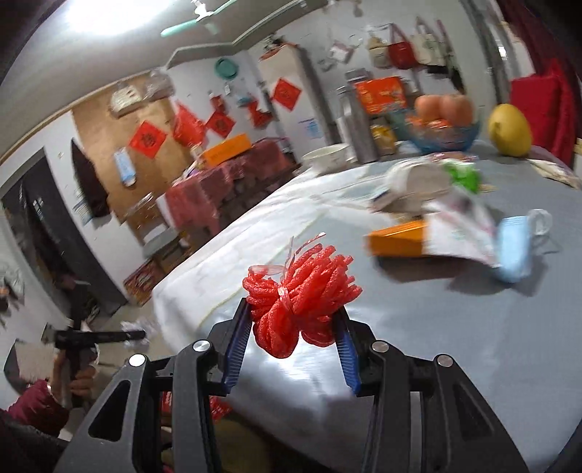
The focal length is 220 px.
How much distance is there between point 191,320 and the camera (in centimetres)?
23.5

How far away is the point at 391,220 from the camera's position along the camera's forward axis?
257mm

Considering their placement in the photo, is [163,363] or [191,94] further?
[191,94]

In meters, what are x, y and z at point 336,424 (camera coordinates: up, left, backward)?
(-0.108, -0.027, -0.103)

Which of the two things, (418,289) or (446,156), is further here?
(446,156)

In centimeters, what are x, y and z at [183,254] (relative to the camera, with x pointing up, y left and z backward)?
(-6.8, 103.8, -193.8)

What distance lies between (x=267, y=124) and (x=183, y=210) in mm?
1849

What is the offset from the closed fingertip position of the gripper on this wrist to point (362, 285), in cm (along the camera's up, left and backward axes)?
(0.2, -6.1, -6.2)

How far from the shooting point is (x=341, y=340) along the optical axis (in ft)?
0.29

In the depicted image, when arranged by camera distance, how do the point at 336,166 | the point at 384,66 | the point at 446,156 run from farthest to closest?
the point at 384,66
the point at 336,166
the point at 446,156

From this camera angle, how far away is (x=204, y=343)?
7.4cm

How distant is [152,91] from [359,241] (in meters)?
2.61

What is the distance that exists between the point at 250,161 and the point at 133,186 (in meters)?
1.24

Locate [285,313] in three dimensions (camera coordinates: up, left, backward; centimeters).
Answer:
(-2.9, 0.3, -9.5)

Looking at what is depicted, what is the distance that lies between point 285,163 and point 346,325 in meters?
2.09

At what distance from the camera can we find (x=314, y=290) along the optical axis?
9.5cm

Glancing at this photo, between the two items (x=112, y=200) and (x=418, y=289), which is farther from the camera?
(x=112, y=200)

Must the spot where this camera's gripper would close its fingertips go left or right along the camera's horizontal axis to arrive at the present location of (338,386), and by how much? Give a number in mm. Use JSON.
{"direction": "right", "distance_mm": 29}

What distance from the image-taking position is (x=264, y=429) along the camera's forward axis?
0.11m

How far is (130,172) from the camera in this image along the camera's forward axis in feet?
5.49

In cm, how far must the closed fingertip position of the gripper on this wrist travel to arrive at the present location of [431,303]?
10.7

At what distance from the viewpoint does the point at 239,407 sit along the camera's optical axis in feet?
0.43

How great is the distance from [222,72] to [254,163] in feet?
5.92

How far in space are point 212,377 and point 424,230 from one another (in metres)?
0.17

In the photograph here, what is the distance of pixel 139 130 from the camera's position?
166.5 centimetres

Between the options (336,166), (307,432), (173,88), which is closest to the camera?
(307,432)

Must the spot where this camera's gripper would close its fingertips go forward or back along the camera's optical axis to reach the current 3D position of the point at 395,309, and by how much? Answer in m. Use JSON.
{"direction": "forward", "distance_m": 0.026}
